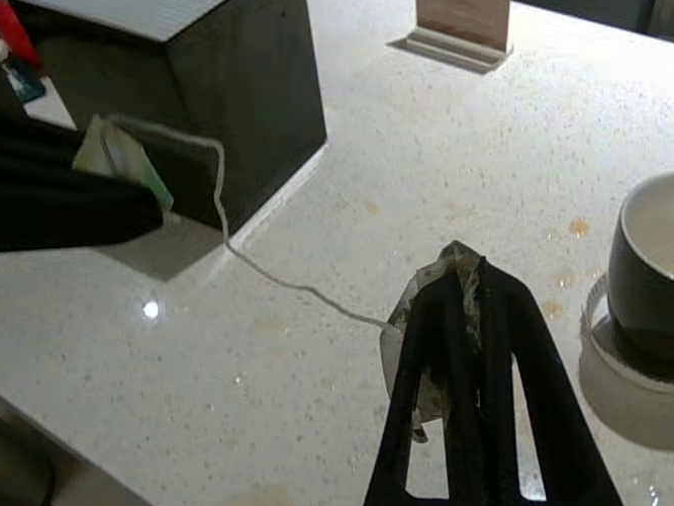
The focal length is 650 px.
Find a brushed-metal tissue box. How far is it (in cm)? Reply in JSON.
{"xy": [171, 34], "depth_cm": 38.3}
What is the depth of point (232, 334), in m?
0.426
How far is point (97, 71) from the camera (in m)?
0.430
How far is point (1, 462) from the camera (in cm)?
112.2
